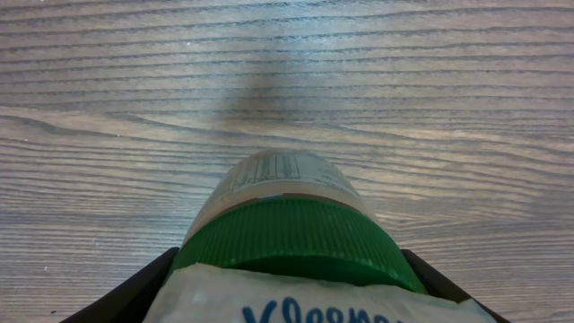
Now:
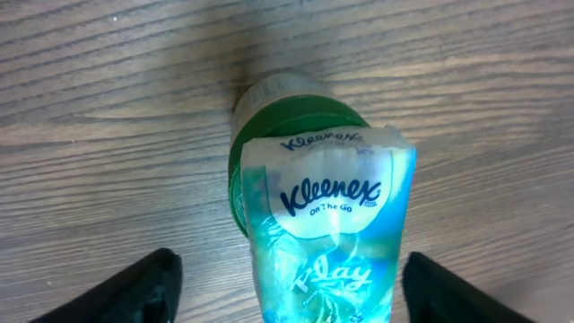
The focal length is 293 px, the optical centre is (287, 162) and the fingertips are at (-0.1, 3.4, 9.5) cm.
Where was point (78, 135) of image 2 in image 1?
[125, 131]
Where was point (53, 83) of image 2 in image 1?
[120, 84]
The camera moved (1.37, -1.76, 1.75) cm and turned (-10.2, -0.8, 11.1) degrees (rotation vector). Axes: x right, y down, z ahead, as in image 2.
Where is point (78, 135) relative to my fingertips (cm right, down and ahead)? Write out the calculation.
In image 1: (125, 131)
Lens distortion: small
Corrected for the turn = (125, 131) rotated by (10.2, 0.8, -11.1) degrees = (118, 110)
Parallax in x = 118 - 78 = 40 px
Pixels from centre = 118 - 287 = -169 px
Depth = (focal length · move right - pixels from centre · move ahead) / parallax = (293 · 1.37 - (-169) · 1.75) / 40 = (401.41 - (-295.75)) / 40 = 697.16 / 40 = 17.4 cm
Right of the camera ≈ -12.6 cm
Down from the camera ≈ -1.6 cm
Offset = (right, down, depth) - fingertips = (-12.6, -1.6, 17.4) - (-0.1, 3.4, 9.5) = (-12.5, -5.0, 7.9) cm
Between the fingers? no
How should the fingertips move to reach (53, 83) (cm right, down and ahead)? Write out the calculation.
In image 1: (120, 84)
Lens distortion: small
Corrected for the turn = (120, 84) rotated by (10.2, 0.8, -11.1) degrees = (99, 62)
Parallax in x = 99 - 53 = 46 px
Pixels from centre = 99 - 287 = -188 px
Depth = (focal length · move right - pixels from centre · move ahead) / parallax = (293 · 1.37 - (-188) · 1.75) / 46 = (401.41 - (-329)) / 46 = 730.41 / 46 = 15.9 cm
Right of the camera ≈ -12.9 cm
Down from the camera ≈ -4.3 cm
Offset = (right, down, depth) - fingertips = (-12.9, -4.3, 15.9) - (-0.1, 3.4, 9.5) = (-12.8, -7.7, 6.4) cm
Between the fingers? no
